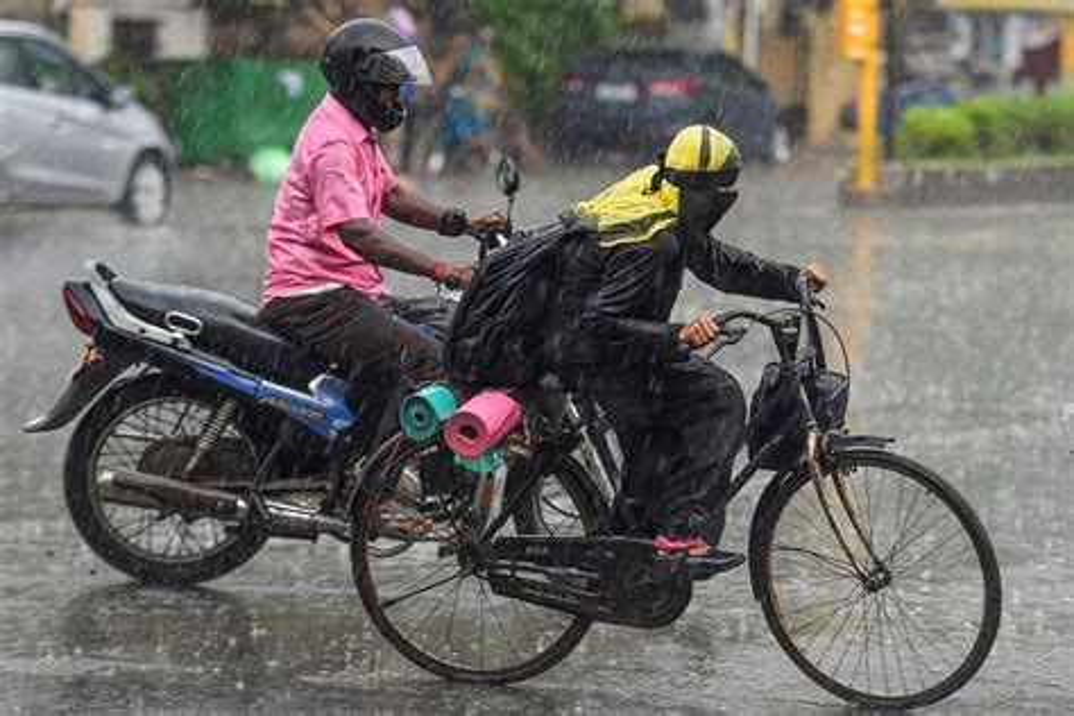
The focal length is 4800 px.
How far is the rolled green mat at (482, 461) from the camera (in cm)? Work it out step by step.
Opposite edges: (454, 463), (503, 455)
Real span ≈ 12.3 cm
Span in the image = √((503 - 454)² + (463 - 455)²) = 50 px
Distance = focal length · real span / span in the image = 4800 · 12.3 / 50 = 1180.8 cm
